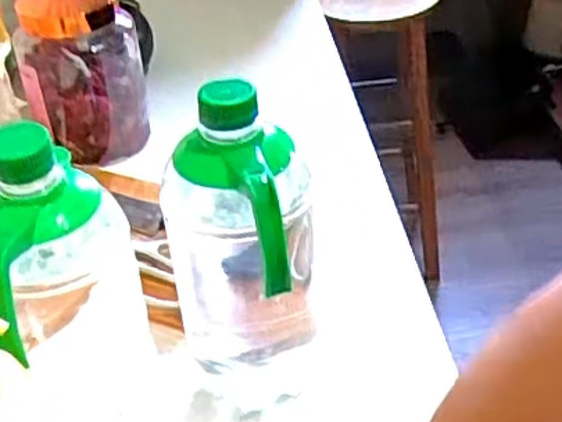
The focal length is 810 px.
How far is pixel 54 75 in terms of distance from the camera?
3.359 feet

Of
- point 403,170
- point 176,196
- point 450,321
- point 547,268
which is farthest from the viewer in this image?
point 403,170

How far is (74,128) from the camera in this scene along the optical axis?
41.59 inches

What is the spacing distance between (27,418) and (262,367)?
0.671 ft

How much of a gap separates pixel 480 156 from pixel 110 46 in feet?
6.706

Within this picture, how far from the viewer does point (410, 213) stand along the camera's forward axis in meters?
2.335

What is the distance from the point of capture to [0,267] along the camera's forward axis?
1.617 ft

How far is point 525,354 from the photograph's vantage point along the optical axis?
320 millimetres

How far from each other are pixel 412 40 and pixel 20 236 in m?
1.426

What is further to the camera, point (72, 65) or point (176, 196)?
point (72, 65)

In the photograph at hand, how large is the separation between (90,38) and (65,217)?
513mm

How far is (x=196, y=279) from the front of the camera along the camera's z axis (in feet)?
2.177

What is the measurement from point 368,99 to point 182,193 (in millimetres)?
1796

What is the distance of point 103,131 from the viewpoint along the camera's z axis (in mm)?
1060

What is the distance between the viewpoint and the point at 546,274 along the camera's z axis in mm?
2245

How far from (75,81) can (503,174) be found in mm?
2106

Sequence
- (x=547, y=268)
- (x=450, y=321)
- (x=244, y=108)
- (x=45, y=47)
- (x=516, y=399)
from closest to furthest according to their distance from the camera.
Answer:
(x=516, y=399) → (x=244, y=108) → (x=45, y=47) → (x=450, y=321) → (x=547, y=268)

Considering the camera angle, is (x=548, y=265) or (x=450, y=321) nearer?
(x=450, y=321)

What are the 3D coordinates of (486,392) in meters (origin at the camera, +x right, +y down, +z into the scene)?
(0.084, 0.074, 0.332)

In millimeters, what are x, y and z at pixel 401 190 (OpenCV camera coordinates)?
(383, -64, 2572)

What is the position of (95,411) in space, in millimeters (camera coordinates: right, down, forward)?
(-154, 167, 664)

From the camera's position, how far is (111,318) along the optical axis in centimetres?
65.8

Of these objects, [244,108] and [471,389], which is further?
[244,108]
